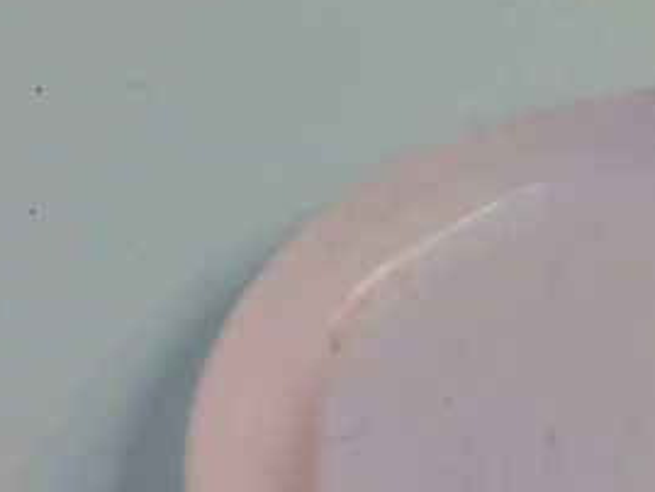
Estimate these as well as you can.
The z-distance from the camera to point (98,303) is 33.3 centimetres.
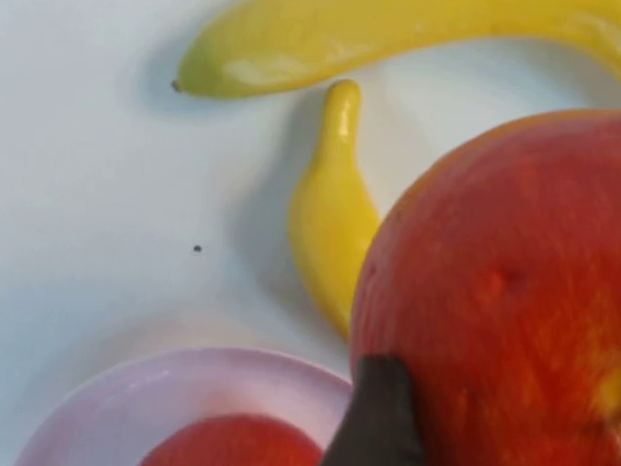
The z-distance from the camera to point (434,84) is 26.8 centimetres.
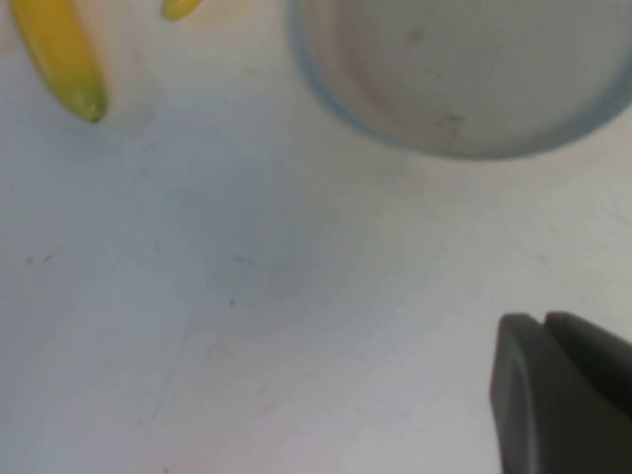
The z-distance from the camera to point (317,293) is 31.4 centimetres.
